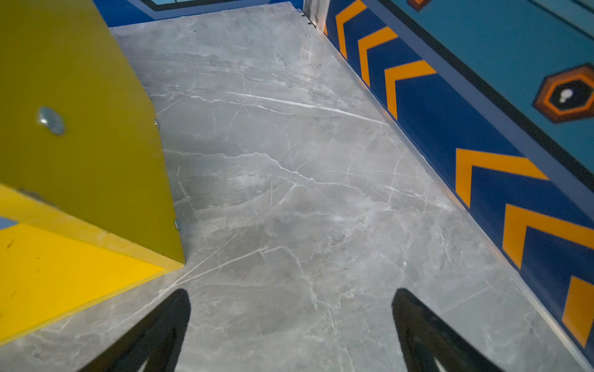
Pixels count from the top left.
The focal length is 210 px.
Check: the surface at [65, 153] nearer than 14 centimeters to camera? (yes/no) yes
Need the camera-distance difference: the surface at [379, 163] minus the surface at [191, 206]. No need to be exact. 5 centimeters
Depth reading at the surface at [537, 299]? No need to be exact. 25 centimeters
